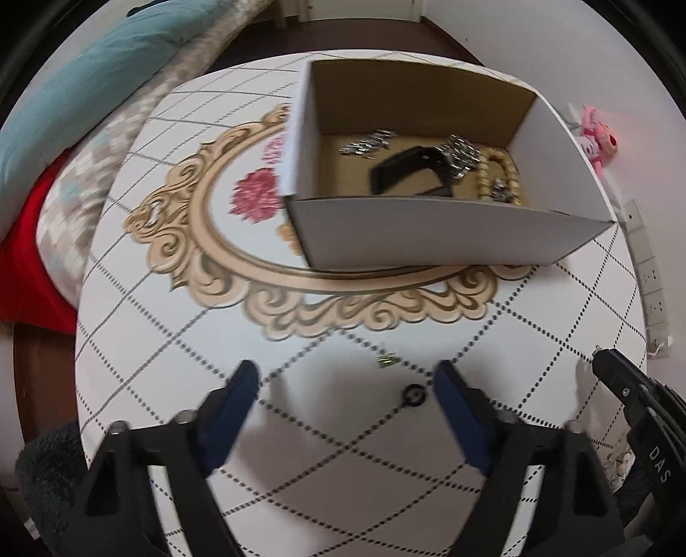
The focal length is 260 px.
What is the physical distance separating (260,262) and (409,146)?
0.138 metres

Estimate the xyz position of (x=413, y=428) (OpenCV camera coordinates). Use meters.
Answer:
(0.038, 0.075, 0.127)

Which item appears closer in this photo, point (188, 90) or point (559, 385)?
point (559, 385)

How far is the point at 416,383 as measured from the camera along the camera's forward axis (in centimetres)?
13.4

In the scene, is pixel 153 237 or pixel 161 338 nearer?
pixel 161 338

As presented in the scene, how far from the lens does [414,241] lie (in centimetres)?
11.8

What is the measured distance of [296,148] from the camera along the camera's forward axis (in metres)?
0.092

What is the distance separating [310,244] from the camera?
119mm

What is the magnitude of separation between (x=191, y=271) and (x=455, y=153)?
208 mm

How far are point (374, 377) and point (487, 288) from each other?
88 millimetres

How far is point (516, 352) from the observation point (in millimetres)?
136

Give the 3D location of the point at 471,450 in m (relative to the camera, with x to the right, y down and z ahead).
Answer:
(0.042, 0.053, 0.068)

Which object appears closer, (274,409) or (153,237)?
(274,409)

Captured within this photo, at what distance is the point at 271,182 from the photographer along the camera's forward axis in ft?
0.559

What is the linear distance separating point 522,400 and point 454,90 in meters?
0.213

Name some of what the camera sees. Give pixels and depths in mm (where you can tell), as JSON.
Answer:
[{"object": "small black ring", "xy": [413, 393]}, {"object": "open cardboard box", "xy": [429, 231], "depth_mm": 109}]

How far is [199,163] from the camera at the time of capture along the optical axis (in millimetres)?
181

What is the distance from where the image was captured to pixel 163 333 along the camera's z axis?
0.143 meters
